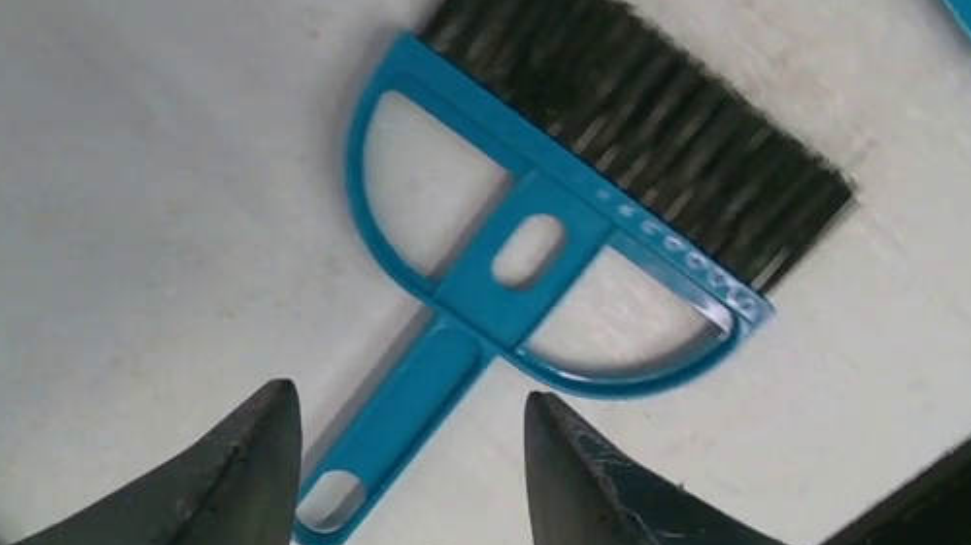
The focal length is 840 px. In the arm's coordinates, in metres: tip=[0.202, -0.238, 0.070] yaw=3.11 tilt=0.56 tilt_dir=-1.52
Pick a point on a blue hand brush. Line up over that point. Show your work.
Blue hand brush: pixel (630, 142)
Spot straight below the gripper: (419, 307)
Error right in the image ~ 0.048 m
Error up in the image ~ 0.041 m
Image right, in the arm's axes = (cos(yaw), sin(yaw)) = (cos(3.11), sin(3.11)) = (-1.000, 0.032)
Image up, in the arm's axes = (-sin(yaw), cos(yaw)) = (-0.032, -1.000)
Move = error right * image right + error up * image up = 0.048 * (-1.000, 0.032) + 0.041 * (-0.032, -1.000) = (-0.049, -0.039) m
New position = tip + move = (0.202, -0.238) + (-0.049, -0.039) = (0.153, -0.277) m
Length of the move = sqrt((-0.049)**2 + (-0.039)**2) = 0.063 m
Lined up already (within 0.02 m)? 0.063 >= 0.02, so no
